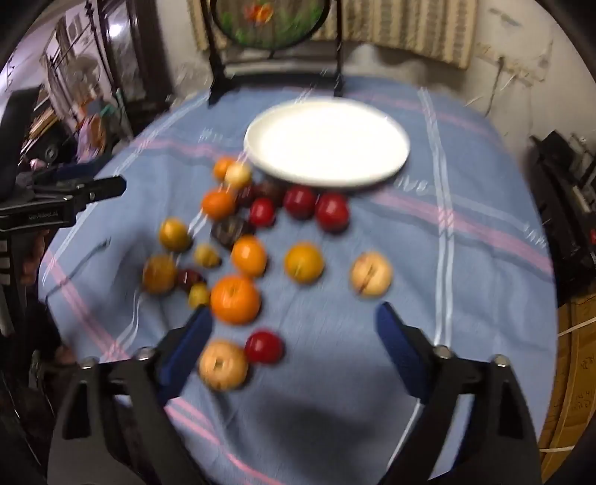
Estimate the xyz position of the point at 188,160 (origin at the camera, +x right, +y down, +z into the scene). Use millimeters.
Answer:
(-191, -149, 359)

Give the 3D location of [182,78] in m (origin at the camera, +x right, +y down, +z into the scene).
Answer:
(-0.782, -1.141, 1.135)

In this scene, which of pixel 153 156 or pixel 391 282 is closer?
pixel 391 282

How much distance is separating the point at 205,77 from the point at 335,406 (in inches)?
66.02

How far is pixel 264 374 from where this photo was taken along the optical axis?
0.570 ft

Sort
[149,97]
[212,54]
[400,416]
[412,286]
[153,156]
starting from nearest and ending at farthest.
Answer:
[400,416]
[412,286]
[153,156]
[212,54]
[149,97]

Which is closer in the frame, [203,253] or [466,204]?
[203,253]

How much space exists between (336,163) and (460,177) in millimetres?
203

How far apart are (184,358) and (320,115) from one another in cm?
43.6

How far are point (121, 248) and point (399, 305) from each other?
362 millimetres

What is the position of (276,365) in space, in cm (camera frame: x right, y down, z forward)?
(-1.7, 10.5, 17.8)

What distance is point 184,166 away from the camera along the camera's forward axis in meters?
0.349

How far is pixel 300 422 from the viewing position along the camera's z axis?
14.7cm

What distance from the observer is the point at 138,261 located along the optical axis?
24.7 cm

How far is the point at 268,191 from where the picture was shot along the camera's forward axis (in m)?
0.258

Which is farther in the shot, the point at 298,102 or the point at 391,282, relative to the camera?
the point at 298,102

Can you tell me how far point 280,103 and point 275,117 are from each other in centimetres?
13.0

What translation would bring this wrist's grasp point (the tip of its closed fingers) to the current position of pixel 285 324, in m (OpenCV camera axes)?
(-0.010, 0.036, 0.070)

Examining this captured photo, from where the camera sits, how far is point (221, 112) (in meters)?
0.466

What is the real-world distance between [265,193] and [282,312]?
0.134 m

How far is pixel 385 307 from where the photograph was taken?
0.096 metres

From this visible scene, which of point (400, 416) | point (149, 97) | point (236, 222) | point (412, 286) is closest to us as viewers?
point (400, 416)

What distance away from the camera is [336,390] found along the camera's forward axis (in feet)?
0.531

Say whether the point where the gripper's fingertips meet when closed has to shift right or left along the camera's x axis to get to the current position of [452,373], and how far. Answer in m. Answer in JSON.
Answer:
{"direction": "right", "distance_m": 0.051}

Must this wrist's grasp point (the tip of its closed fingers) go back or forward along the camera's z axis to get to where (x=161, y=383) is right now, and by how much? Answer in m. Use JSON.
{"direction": "back", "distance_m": 0.073}

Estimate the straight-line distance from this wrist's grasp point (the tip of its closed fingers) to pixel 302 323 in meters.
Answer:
0.078

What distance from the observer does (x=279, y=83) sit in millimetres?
493
